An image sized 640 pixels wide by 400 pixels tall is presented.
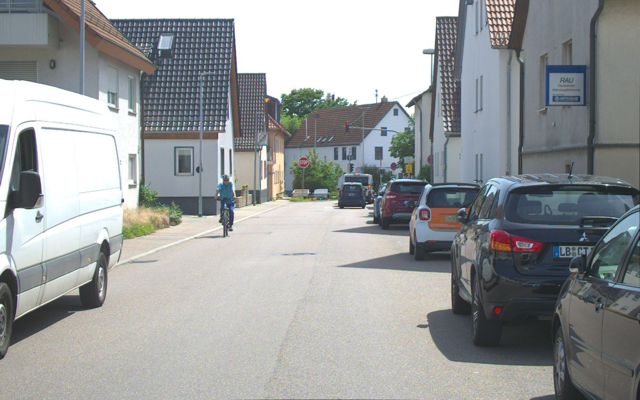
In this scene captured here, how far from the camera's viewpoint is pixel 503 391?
332 inches

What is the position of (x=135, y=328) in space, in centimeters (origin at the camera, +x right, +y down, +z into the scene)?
(-193, 139, 1209)

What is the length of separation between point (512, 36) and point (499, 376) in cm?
2750

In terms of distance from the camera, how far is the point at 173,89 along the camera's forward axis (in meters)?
54.8

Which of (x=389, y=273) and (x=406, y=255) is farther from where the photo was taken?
(x=406, y=255)

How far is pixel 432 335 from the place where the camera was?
11.4m

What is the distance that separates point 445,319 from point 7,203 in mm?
5208

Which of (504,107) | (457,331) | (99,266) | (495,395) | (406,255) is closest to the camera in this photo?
(495,395)

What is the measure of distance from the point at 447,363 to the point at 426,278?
29.0 ft

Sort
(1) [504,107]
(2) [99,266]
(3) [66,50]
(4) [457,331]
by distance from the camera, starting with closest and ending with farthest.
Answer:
(4) [457,331] < (2) [99,266] < (3) [66,50] < (1) [504,107]

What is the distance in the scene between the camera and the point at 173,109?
54.1 meters

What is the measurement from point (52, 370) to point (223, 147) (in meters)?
44.2

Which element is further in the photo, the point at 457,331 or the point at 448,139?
the point at 448,139

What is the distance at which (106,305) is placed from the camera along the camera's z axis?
14.1 meters

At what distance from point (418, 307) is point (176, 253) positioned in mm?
11969

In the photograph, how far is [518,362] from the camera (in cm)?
980

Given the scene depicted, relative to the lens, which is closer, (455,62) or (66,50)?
(66,50)

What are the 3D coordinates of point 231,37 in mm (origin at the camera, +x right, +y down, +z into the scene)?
(-4292, -7797, 56700)

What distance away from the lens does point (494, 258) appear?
9.98 m

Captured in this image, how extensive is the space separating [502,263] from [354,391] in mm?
2248

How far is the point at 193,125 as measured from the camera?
176 feet

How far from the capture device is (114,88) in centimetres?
3454

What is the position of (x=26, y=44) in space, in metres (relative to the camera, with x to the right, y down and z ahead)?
(-8.30, -4.28, 32.58)
